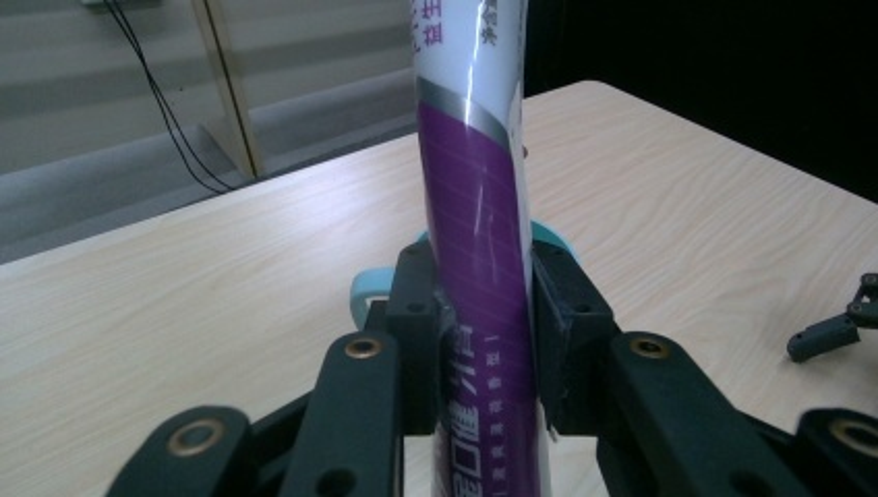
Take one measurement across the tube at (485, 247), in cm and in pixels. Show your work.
Real size ≈ 2.0 cm
Endpoints: (434, 250), (531, 246)
Size in pixels = √((531 − 434)² + (250 − 246)²) = 97 px
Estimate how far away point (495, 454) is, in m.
0.084
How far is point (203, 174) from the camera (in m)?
1.542
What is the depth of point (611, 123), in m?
0.557
